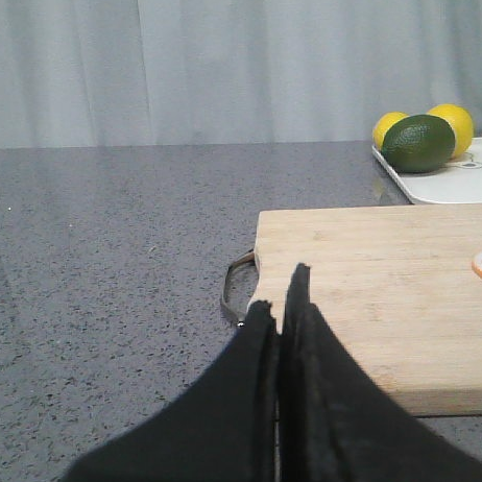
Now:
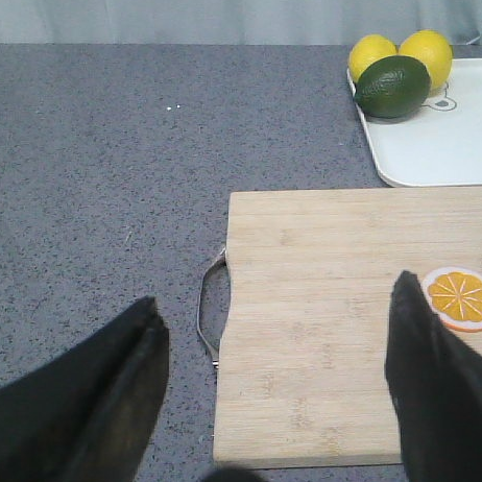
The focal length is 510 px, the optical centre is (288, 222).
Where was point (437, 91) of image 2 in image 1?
[463, 158]
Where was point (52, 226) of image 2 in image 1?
[75, 244]
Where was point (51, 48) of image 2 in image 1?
[96, 150]
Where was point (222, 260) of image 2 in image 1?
[250, 256]
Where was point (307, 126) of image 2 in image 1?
[335, 181]
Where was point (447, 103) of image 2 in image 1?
[474, 164]
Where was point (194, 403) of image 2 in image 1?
hidden
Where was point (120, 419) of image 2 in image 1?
on the gripper
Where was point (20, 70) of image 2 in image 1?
[65, 161]
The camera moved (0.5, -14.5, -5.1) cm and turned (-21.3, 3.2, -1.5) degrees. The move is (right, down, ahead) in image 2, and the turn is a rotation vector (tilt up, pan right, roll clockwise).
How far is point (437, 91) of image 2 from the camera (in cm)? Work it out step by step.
In image 1: (463, 158)
Lens distortion: small
Without the rotation = (463, 158) rotated by (21.3, -3.2, 1.5) degrees = (456, -46)
Parallax in y = -46 - 91 = -137 px
Pixels from centre = -46 - 222 = -268 px
Depth = (focal length * move down - pixels from centre * move ahead) / parallax = (510 * (-14.5) - (-268) * (-5.1)) / (-137) = (-7395 - 1366.8) / (-137) = -8761.8 / (-137) = 64.0 cm
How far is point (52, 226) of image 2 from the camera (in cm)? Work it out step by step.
In image 1: (75, 244)
Lens distortion: small
Without the rotation = (75, 244) rotated by (21.3, -3.2, 1.5) degrees = (29, 39)
Parallax in y = 39 - 226 = -187 px
Pixels from centre = 39 - 222 = -183 px
Depth = (focal length * move down - pixels from centre * move ahead) / parallax = (510 * (-14.5) - (-183) * (-5.1)) / (-187) = (-7395 - 933.3) / (-187) = -8328.3 / (-187) = 44.5 cm
